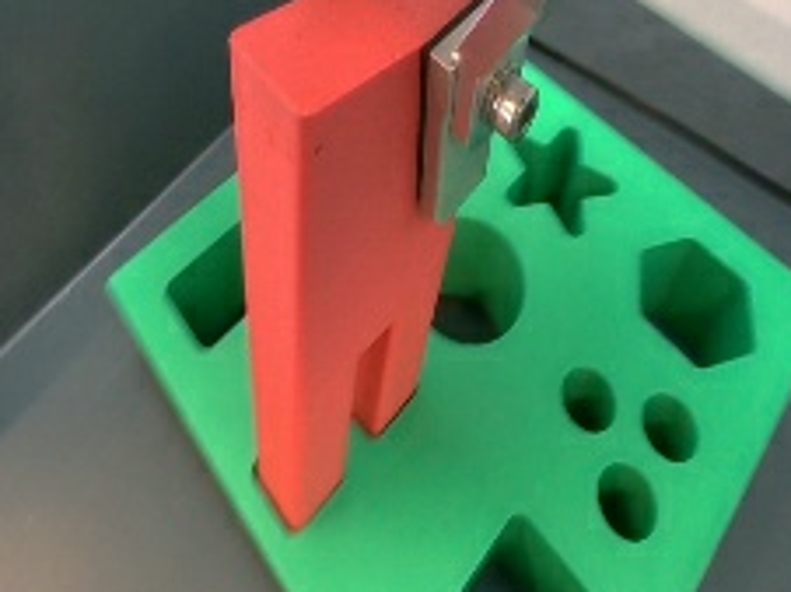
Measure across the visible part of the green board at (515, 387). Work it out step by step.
Physical size ≈ 24.0 cm
Edge pixels: (259, 543), (753, 243)
Size in pixels = √((753 − 259)² + (543 − 243)²) = 578 px
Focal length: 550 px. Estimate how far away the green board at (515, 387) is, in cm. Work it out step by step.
Distance = focal length × physical size ÷ size in pixels = 550 × 24.0 ÷ 578 = 22.8 cm
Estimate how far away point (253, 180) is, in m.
0.112
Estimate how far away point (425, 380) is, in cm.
22.1
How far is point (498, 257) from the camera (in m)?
0.264
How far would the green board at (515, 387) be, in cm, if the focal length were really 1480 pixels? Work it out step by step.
Distance = focal length × physical size ÷ size in pixels = 1480 × 24.0 ÷ 578 = 61.5 cm
